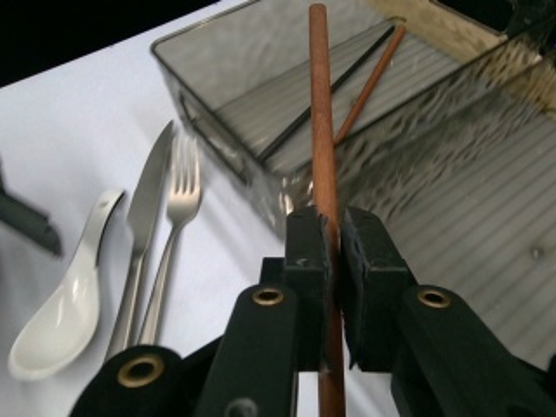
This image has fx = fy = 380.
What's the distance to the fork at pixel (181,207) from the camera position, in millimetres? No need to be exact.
Approximately 274 mm
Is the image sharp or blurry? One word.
Sharp
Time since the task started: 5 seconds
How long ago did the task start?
5 seconds ago
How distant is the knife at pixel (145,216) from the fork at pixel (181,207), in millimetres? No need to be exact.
Approximately 26 mm
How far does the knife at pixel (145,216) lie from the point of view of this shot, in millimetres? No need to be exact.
Approximately 272 mm
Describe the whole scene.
A black gripper holds a brown stick upright in front of a clear, textured container with a black stick and another brown stick in it. To the left, a white spoon, a knife and a fork lie on a white surface. Another ribbed, see-through container is on the right.
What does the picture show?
A black gripper is holding a brown stick near clear containers, with a spoon, a knife and a fork lying on a white surface.
